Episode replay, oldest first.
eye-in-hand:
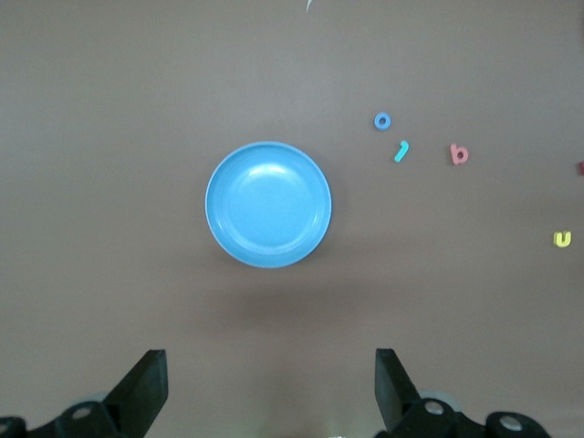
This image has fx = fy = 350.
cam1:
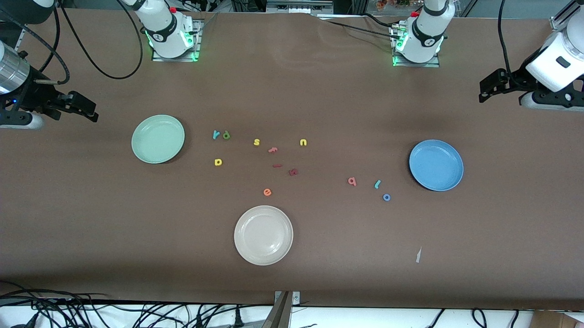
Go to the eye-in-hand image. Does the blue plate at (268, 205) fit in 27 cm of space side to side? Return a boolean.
true

